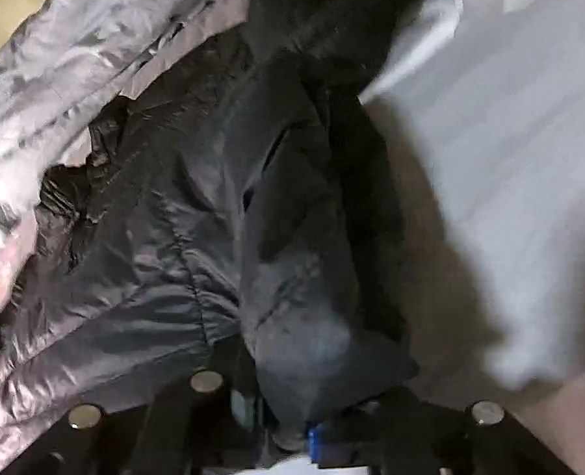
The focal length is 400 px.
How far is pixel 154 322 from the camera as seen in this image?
20.4cm

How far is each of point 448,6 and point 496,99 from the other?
82mm

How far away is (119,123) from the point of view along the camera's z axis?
1.305ft

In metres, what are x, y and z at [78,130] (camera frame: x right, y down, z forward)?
(-0.373, -0.180, 0.604)

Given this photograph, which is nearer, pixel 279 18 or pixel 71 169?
pixel 279 18

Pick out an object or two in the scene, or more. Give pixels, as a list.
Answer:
- jacket [183, 231]

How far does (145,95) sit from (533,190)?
39.1cm

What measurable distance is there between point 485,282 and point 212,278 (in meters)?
0.127

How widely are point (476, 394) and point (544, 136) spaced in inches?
3.76

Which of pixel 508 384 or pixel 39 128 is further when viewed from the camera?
pixel 39 128

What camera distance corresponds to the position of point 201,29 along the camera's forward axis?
50.0 cm

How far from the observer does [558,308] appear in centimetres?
10.1

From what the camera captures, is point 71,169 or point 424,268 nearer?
point 424,268

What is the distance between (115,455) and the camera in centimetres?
6.9

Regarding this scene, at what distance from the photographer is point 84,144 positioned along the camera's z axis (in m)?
0.610

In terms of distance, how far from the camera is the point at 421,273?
0.463 ft

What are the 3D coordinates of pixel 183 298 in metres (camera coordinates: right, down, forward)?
(-0.056, 0.032, 0.201)

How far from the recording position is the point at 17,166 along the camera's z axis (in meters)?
0.604
